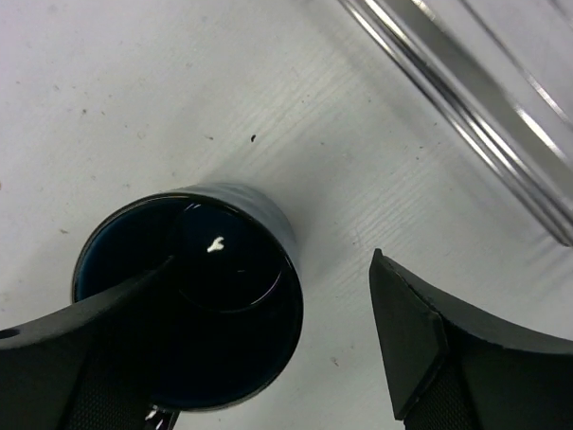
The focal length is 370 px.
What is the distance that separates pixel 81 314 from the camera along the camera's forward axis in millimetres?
87

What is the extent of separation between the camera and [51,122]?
0.700 ft

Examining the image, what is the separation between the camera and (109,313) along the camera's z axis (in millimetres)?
92

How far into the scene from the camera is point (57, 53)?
206 millimetres

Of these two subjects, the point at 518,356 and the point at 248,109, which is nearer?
the point at 518,356

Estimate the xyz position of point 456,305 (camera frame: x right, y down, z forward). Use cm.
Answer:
(4.4, 2.3, 9.4)

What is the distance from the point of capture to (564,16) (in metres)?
0.190

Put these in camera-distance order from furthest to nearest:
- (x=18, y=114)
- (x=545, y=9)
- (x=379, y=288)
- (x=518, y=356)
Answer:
(x=18, y=114) > (x=545, y=9) > (x=379, y=288) > (x=518, y=356)

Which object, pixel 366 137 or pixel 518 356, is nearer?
pixel 518 356

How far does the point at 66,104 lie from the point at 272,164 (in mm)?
122

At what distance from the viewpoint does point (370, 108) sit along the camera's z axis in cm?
20.4

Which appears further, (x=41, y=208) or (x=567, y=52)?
(x=41, y=208)

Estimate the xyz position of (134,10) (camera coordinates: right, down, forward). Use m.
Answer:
(-0.083, -0.111, 0.201)

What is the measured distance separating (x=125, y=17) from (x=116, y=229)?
13.0cm

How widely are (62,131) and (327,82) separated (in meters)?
0.154

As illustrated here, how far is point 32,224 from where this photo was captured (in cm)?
22.5

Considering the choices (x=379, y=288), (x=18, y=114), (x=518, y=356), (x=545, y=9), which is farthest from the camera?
(x=18, y=114)

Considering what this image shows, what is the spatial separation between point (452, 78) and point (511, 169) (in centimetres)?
6.2

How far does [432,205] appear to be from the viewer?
0.212 m

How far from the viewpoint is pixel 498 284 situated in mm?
219

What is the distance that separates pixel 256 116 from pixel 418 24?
0.329 ft

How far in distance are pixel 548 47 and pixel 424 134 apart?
79 millimetres

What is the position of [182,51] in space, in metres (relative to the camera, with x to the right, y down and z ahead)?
(-0.057, -0.090, 0.203)
